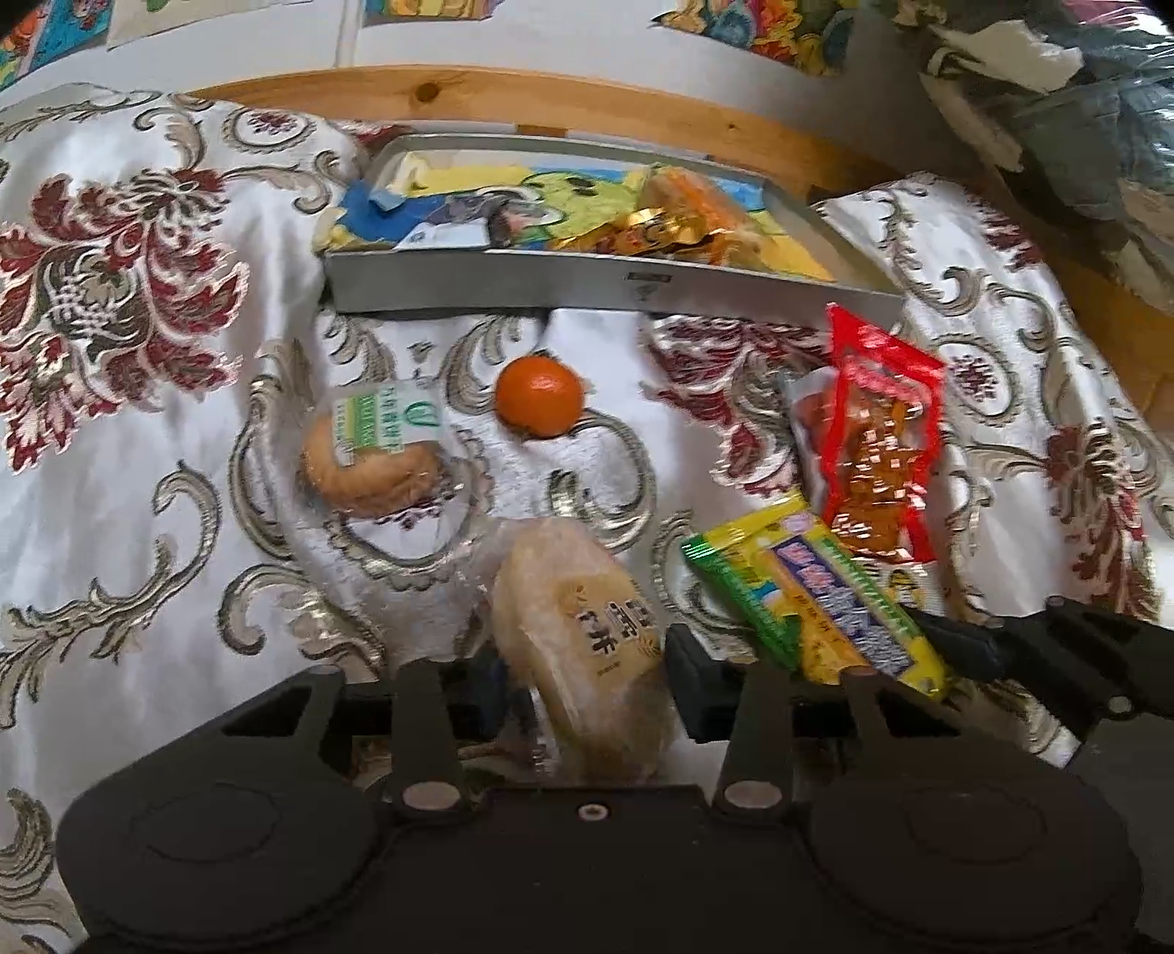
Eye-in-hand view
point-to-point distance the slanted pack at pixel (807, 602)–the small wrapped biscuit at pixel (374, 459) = 15.9 cm
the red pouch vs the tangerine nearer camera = the tangerine
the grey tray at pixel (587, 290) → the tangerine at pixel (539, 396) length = 9.4 cm
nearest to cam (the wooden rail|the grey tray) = the grey tray
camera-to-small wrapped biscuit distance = 17.5 cm
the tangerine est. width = 3.6 cm
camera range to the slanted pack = 18.4 cm
